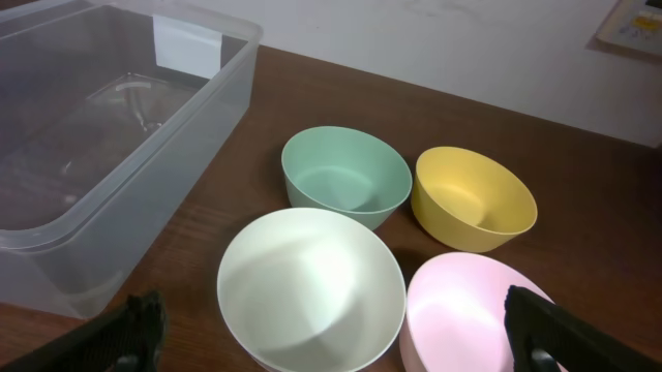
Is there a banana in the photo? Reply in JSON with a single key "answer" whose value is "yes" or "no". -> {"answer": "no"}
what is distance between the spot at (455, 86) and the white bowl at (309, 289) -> around 474 millimeters
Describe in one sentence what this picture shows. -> Several open plastic containers in different colours stand near a larger translucent bin, with dark gripper fingers visible at the bottom edge.
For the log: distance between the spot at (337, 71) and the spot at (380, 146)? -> around 276 millimeters
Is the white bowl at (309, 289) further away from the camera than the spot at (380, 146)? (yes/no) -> no
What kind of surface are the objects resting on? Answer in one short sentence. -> They are resting on a dark brown surface.
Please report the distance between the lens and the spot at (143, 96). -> around 399 millimeters
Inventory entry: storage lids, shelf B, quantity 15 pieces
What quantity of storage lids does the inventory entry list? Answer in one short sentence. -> The entry lists 15 pieces.
